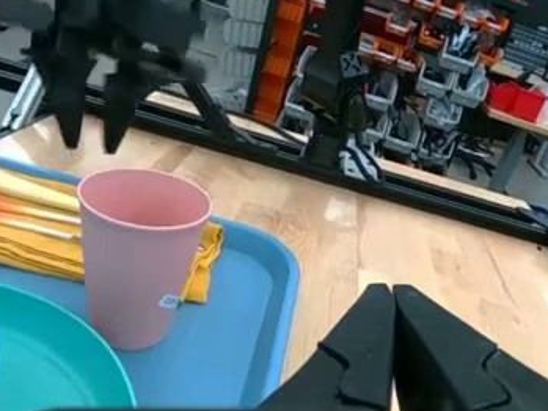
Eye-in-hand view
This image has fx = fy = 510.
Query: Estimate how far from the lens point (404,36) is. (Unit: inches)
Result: about 85.3 in
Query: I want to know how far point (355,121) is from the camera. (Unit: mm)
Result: about 694 mm
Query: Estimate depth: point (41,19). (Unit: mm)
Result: about 382 mm
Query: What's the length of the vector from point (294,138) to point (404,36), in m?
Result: about 1.579 m
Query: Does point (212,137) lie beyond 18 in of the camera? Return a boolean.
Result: true
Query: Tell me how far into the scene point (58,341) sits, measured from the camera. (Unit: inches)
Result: about 12.5 in
